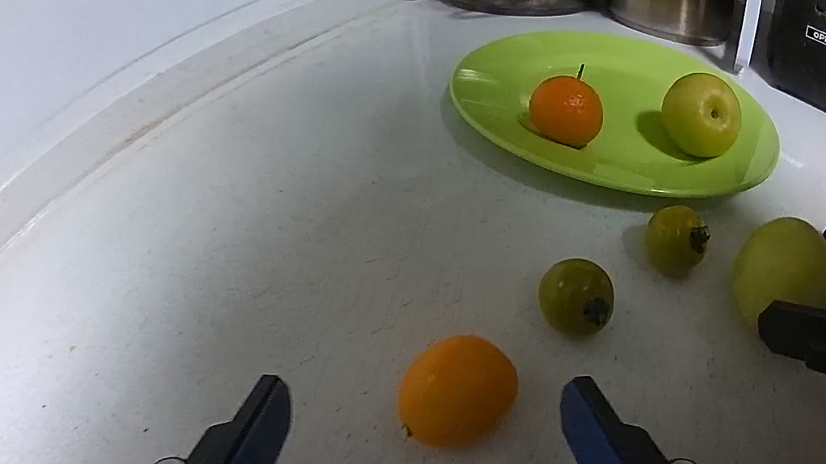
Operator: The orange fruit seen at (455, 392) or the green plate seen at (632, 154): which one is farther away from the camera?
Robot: green plate
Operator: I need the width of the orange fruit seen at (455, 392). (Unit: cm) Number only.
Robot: 3.1
